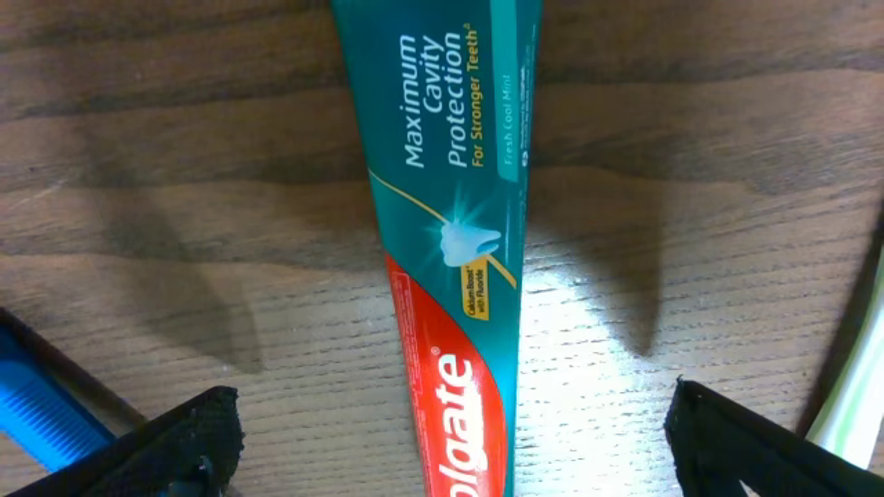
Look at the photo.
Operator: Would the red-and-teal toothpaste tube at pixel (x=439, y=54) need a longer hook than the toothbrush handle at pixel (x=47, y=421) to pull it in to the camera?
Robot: no
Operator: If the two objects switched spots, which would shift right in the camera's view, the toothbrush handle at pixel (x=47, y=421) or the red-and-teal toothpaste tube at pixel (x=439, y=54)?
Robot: the toothbrush handle
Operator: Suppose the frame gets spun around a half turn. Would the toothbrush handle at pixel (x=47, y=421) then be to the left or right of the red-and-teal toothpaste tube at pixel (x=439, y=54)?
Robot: right
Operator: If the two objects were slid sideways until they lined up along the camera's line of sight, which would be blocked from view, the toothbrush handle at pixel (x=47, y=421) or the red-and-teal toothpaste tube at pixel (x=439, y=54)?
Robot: the toothbrush handle
